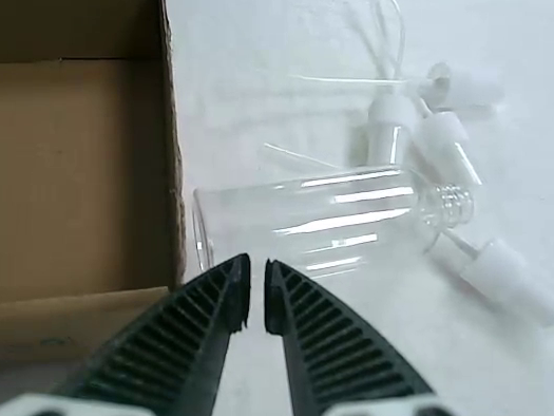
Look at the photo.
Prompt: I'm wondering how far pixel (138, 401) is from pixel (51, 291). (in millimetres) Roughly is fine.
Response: About 120 millimetres.

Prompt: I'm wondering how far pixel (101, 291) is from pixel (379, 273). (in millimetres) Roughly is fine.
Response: About 114 millimetres.

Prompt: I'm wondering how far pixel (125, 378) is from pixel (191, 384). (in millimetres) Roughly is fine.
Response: About 12 millimetres.

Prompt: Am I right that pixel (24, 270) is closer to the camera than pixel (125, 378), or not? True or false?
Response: False.

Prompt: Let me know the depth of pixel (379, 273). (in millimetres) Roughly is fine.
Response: About 206 millimetres.

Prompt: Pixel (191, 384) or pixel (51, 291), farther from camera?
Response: Pixel (51, 291).

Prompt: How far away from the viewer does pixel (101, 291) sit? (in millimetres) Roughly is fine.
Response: About 187 millimetres.

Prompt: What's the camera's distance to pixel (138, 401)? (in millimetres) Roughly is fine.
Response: About 82 millimetres.

